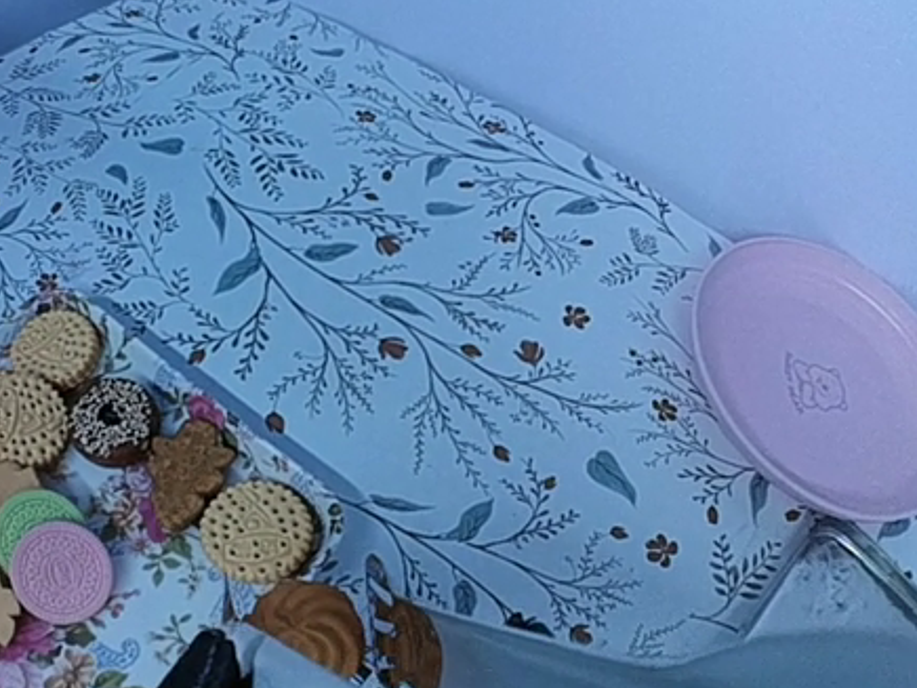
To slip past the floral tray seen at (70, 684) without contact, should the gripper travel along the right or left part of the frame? right
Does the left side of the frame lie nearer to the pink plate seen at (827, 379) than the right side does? no
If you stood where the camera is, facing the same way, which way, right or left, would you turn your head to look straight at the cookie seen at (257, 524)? left
